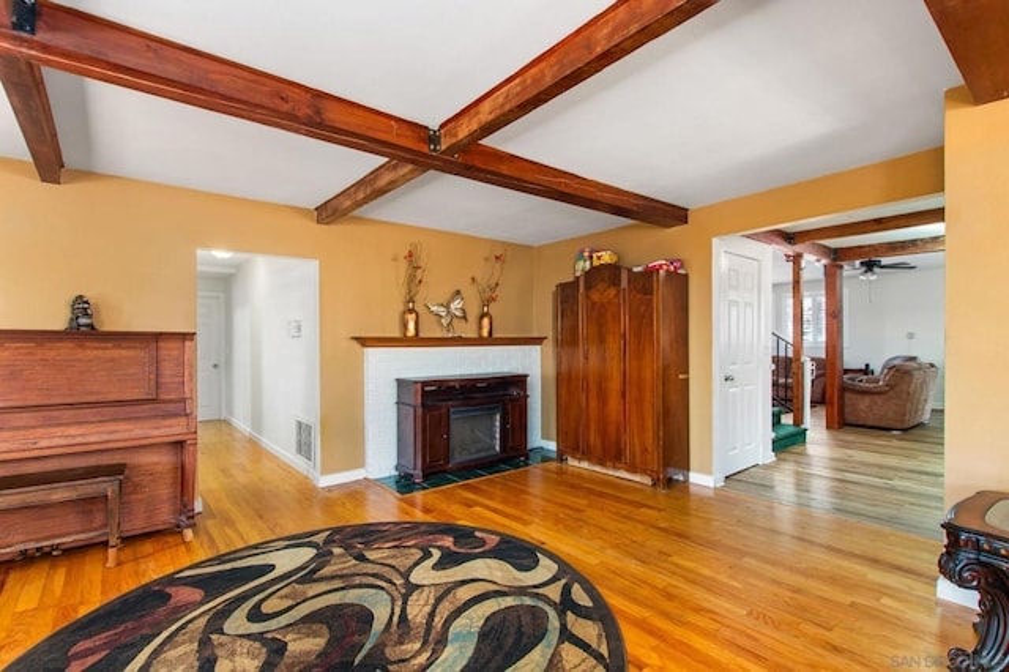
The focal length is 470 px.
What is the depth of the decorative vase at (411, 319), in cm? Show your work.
Edges: (411, 300), (411, 337)
Physical size ≈ 37.3 cm
Size in the image = 337 − 300 = 37 px
Distance = focal length × physical size ÷ size in the image = 470 × 37.3 ÷ 37 = 473.8 cm
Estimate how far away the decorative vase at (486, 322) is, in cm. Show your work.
Edges: (485, 303), (485, 337)
Physical size ≈ 39.3 cm
Size in the image = 337 − 303 = 34 px
Distance = focal length × physical size ÷ size in the image = 470 × 39.3 ÷ 34 = 543.3 cm
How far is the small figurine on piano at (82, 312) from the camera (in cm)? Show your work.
Edges: (81, 294), (81, 330)
Physical size ≈ 24.1 cm
Size in the image = 330 − 294 = 36 px
Distance = focal length × physical size ÷ size in the image = 470 × 24.1 ÷ 36 = 314.6 cm
